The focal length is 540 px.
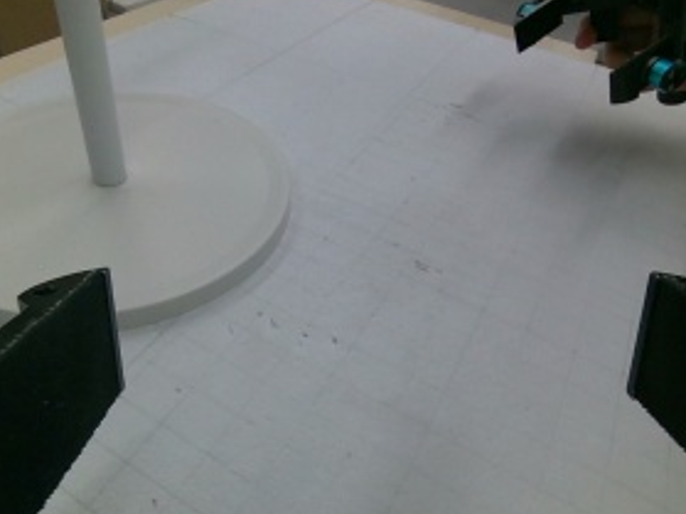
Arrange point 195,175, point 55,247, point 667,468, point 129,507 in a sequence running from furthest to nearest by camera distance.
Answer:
point 195,175 > point 55,247 > point 667,468 > point 129,507

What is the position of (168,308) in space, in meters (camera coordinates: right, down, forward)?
(-0.082, 0.024, 0.246)

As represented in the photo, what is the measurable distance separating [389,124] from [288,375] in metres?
0.24

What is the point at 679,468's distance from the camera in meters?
0.23

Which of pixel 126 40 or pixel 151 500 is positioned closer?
pixel 151 500

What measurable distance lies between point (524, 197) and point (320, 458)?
23.5 cm

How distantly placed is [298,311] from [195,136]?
0.15 metres

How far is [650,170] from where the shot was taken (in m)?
0.41

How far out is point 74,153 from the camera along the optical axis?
1.031 ft

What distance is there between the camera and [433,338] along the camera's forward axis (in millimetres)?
264

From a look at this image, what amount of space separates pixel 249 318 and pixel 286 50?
1.045 feet

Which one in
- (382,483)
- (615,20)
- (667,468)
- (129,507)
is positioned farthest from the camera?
(615,20)

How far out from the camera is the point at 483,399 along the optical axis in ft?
0.79

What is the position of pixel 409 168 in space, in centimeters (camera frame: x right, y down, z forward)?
(4.5, -6.1, 37.0)

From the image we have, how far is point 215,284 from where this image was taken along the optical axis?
258 mm

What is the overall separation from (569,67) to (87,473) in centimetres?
54.3

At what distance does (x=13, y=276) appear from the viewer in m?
0.24

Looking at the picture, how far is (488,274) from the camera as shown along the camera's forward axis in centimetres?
30.3

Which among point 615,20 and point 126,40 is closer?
point 615,20

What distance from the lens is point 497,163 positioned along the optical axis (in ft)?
1.28

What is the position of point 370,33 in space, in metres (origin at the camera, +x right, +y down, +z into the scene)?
(0.027, -0.226, 0.542)

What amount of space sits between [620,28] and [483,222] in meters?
0.19

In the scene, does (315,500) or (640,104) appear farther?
(640,104)
